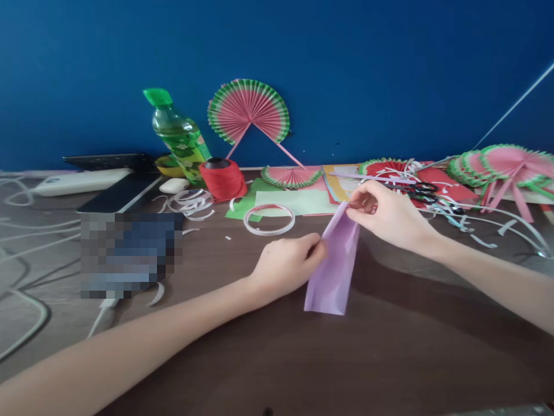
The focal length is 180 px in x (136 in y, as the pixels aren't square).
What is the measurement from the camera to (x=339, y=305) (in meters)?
0.178

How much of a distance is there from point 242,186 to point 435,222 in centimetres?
36.3

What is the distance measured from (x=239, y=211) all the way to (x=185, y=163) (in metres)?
0.155

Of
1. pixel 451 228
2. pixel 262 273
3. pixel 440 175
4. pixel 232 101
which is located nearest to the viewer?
pixel 262 273

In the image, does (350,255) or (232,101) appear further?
(232,101)

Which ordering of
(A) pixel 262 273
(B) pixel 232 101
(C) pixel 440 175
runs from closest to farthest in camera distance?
(A) pixel 262 273 < (B) pixel 232 101 < (C) pixel 440 175

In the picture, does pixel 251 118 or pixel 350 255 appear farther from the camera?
pixel 251 118

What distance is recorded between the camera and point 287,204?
355 millimetres

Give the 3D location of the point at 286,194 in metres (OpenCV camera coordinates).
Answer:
(0.021, -0.037, 0.380)

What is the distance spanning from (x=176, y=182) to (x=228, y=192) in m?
0.131

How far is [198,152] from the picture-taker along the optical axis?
351 millimetres

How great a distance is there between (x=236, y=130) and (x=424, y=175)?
414 millimetres

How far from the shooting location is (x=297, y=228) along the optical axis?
306 millimetres

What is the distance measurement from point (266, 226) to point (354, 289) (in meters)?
0.177

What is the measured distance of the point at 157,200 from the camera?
39.8 centimetres

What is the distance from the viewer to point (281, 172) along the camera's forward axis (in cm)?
42.4

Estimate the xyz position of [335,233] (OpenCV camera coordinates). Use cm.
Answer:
(7.3, 4.2, 22.2)

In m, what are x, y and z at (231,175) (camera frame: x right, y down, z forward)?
(-0.078, -0.076, 0.341)

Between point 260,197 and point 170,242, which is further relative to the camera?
point 260,197

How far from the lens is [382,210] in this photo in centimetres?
19.3

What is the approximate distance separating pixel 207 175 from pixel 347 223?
0.253 m

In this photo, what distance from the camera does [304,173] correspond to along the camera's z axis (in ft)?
1.365

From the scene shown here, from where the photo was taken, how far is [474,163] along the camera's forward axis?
349 millimetres
